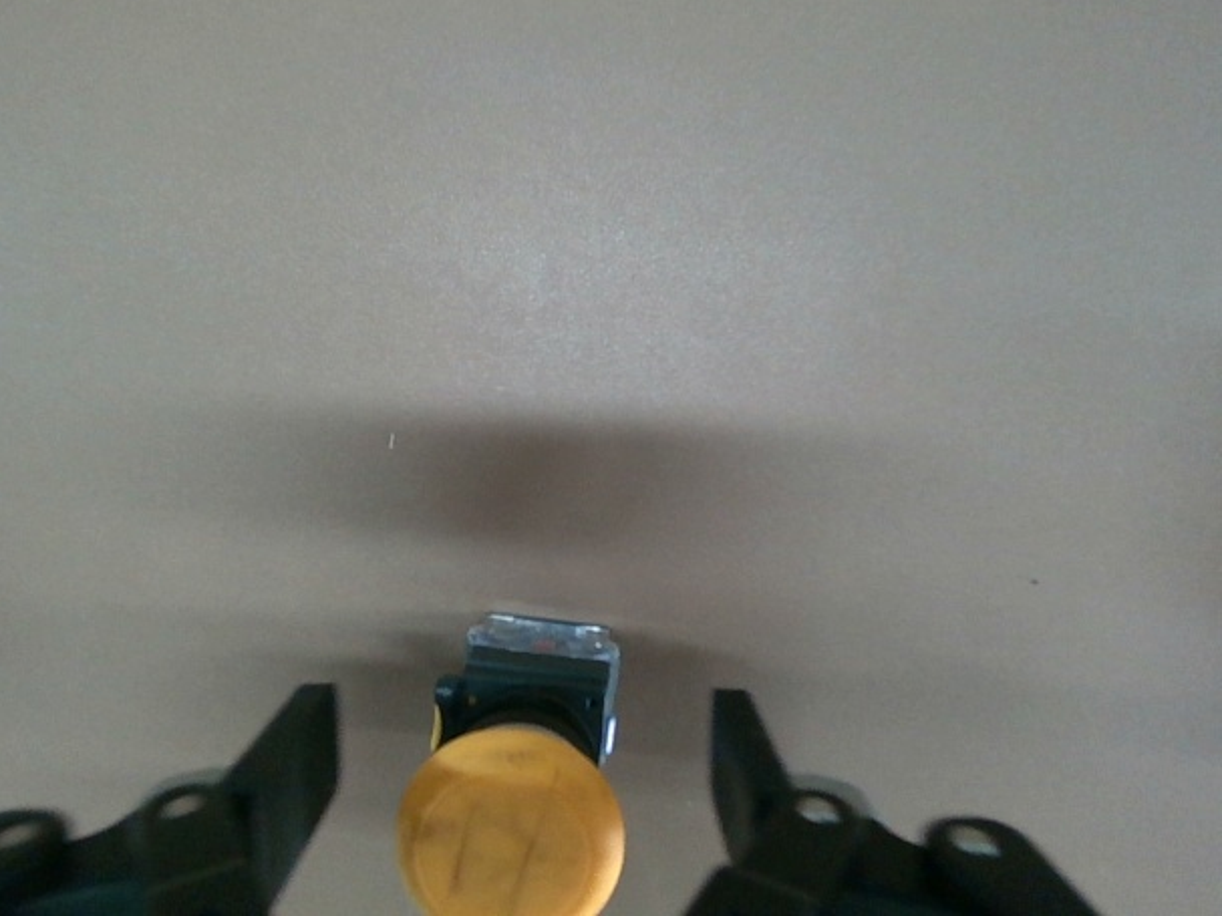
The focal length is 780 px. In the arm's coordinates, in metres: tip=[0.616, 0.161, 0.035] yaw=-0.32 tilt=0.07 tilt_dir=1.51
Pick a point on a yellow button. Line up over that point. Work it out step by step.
Yellow button: pixel (512, 814)
Going straight down, the gripper lands at: (531, 719)
Error right in the image ≈ 0.000 m
Error up in the image ≈ -0.001 m
Image right, in the arm's axes = (cos(yaw), sin(yaw)) = (cos(-0.32), sin(-0.32)) = (0.949, -0.315)
Image up, in the arm's axes = (-sin(yaw), cos(yaw)) = (0.315, 0.949)
Move = error right · image right + error up · image up = 0.000 · (0.949, -0.315) + (-0.001) · (0.315, 0.949) = (0.000, -0.001) m
Target = tip + move = (0.616, 0.161) + (0.000, -0.001) = (0.616, 0.160) m
Distance to move = √(0.000² + (-0.001)²) = 0.001 m
Lined up before moving (within 0.02 m)? 0.001 < 0.02, so yes
